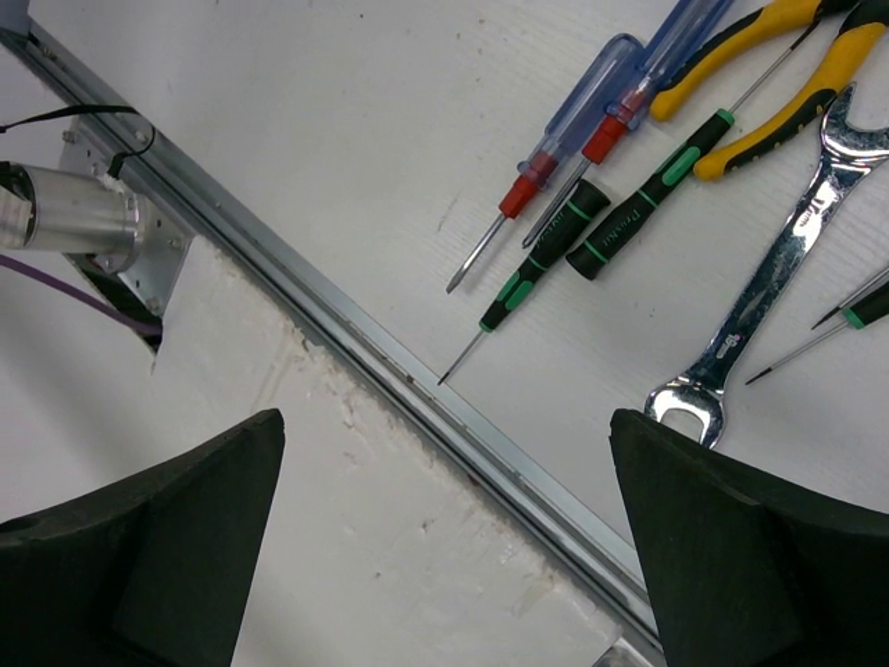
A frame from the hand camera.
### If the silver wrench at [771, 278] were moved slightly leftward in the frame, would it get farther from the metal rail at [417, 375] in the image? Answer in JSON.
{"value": "no"}

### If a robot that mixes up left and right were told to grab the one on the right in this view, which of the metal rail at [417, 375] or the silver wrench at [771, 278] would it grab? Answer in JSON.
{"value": "the metal rail"}

